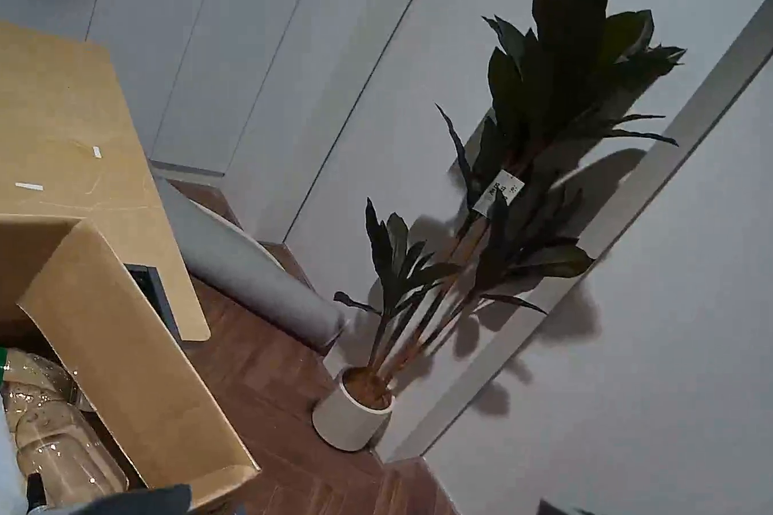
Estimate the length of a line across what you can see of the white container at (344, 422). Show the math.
Actual size ≈ 22.0 cm
Opposite edges: (324, 397), (375, 436)
Size in the image = √((375 − 324)² + (436 − 397)²) = 64 px
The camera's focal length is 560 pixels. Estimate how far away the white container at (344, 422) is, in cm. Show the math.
Depth = focal length × actual size ÷ size in the image = 560 × 22.0 ÷ 64 = 192.5 cm
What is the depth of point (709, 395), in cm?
140.9
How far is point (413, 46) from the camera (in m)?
2.20
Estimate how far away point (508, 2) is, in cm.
186.5
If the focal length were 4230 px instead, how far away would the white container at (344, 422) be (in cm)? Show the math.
Depth = focal length × actual size ÷ size in the image = 4230 × 22.0 ÷ 64 = 1454.1 cm
